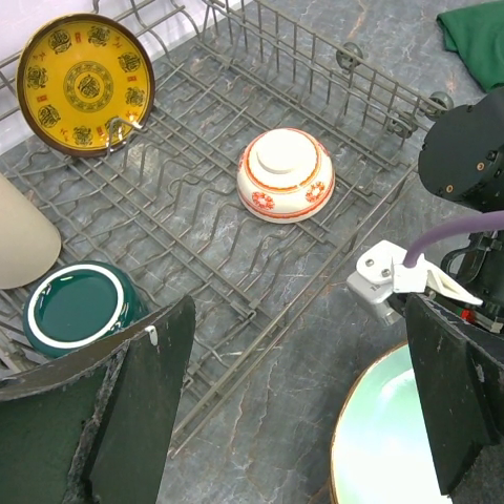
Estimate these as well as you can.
### Determine the axial distance between the fingertips and the yellow plate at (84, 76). (Unit: mm) Roughly is fine.
348 mm

### Robot self-check: advance 500 mm in gripper direction; still short of the red-and-white patterned bowl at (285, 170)?
no

### Give the horizontal offset in the image from the fingertips to the red-and-white patterned bowl. (Unit: mm) Roughly is fine.
left 17 mm

### How much more forward travel do the fingers need to be level with the tall beige cup? (Unit: mm) Roughly is fine.
159 mm

### How far do the fingertips need to slide left or right to match up with the yellow plate? (Unit: mm) Roughly is fine.
left 235 mm

### Lateral shift needed to align the end effector with the tall beige cup? (Unit: mm) Roughly is fine.
left 259 mm

